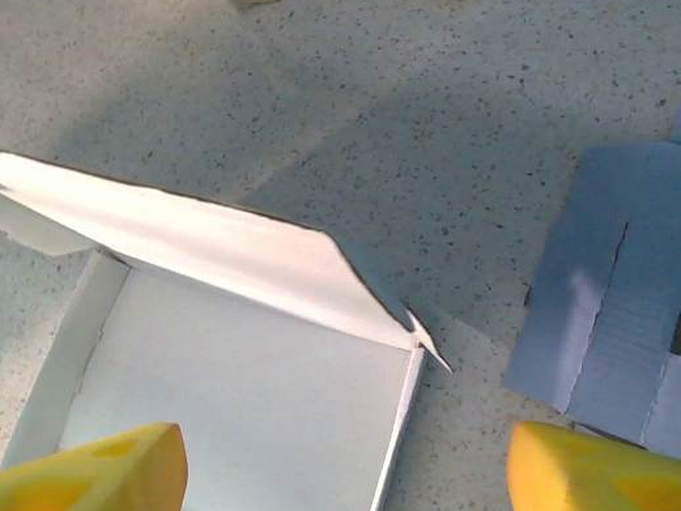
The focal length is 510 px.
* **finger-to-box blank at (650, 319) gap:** 17.8 centimetres
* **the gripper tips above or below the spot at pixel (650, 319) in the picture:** below
